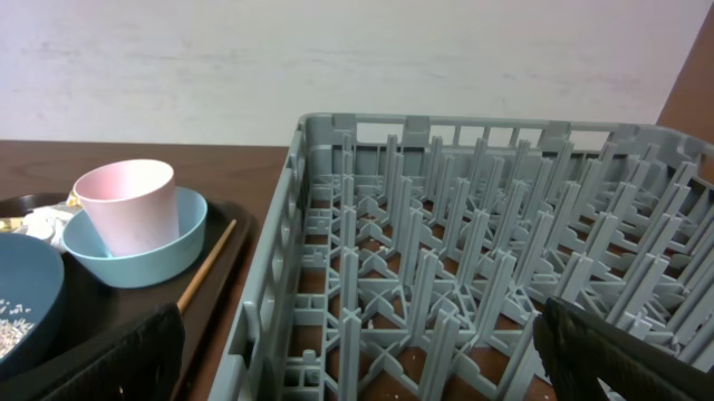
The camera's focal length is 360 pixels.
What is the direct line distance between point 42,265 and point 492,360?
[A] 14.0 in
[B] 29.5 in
A
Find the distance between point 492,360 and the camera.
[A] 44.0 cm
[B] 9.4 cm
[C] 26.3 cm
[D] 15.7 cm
C
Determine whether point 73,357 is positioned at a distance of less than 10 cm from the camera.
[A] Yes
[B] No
A
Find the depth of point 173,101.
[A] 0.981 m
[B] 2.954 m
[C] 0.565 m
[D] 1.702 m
C
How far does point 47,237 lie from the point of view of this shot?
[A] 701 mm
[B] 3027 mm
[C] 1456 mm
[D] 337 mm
D
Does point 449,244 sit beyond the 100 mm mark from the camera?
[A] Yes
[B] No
A
